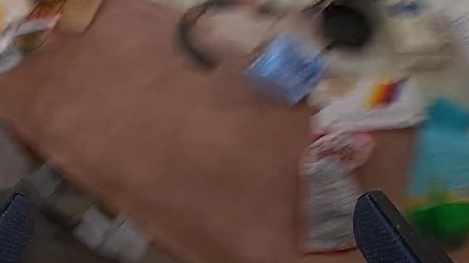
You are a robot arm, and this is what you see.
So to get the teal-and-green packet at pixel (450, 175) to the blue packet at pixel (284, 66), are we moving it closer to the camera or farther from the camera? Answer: farther
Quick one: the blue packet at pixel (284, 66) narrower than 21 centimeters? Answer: yep
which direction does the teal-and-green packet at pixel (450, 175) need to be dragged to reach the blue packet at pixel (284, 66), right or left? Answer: left
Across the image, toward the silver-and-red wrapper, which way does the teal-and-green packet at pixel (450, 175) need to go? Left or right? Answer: left
